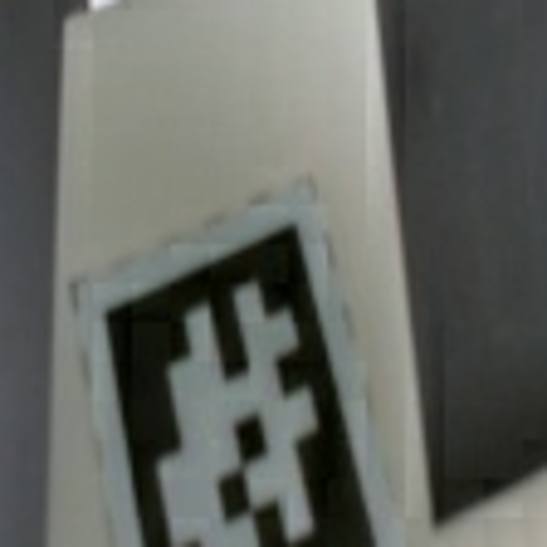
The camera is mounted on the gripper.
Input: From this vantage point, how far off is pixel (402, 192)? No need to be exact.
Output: 21cm
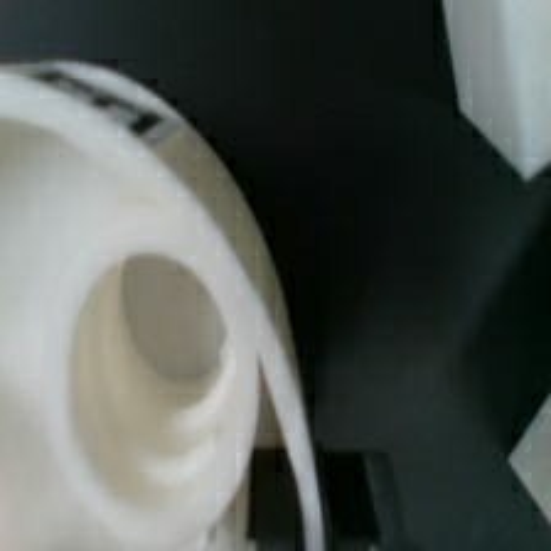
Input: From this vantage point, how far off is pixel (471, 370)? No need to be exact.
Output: 10cm
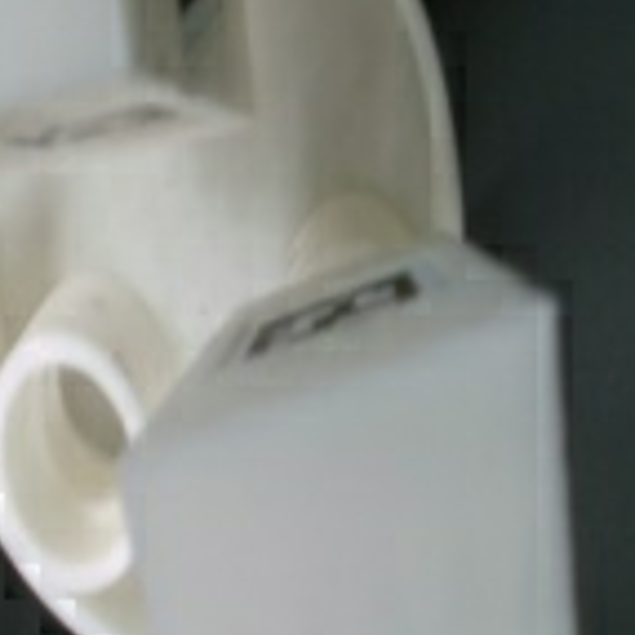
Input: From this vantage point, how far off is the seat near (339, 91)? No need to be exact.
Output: 14cm
